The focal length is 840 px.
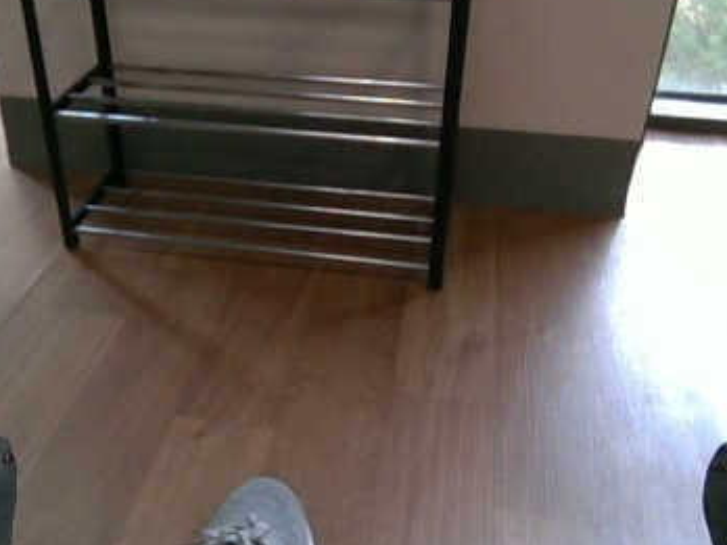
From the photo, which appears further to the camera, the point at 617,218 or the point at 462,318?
the point at 617,218

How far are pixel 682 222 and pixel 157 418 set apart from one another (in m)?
0.80

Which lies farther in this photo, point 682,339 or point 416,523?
point 682,339

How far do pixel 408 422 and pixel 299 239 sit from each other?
1.246 ft

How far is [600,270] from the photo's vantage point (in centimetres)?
109.4

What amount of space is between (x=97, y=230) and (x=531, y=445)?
2.094ft

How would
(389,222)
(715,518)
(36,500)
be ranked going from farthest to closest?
(389,222) > (36,500) > (715,518)

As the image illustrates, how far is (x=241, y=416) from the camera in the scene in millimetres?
826

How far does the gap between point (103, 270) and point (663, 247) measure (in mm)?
743

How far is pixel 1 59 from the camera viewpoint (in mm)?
1239

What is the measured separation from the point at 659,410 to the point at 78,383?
23.47 inches

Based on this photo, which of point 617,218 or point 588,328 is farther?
point 617,218

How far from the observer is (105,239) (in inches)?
43.39

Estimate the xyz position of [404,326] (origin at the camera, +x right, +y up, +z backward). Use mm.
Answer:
(45, -63, -966)

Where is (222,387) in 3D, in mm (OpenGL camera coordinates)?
(-148, -120, -861)

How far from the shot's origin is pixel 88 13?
1.18 m

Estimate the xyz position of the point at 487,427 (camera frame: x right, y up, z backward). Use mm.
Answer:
(120, -152, -828)

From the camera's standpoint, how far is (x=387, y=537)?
711mm

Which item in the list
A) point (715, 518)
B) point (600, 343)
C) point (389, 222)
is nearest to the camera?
point (715, 518)

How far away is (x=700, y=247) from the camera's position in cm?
116.0

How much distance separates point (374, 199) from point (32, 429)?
629 millimetres

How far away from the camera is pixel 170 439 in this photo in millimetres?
793

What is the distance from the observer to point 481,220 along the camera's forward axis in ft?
3.93
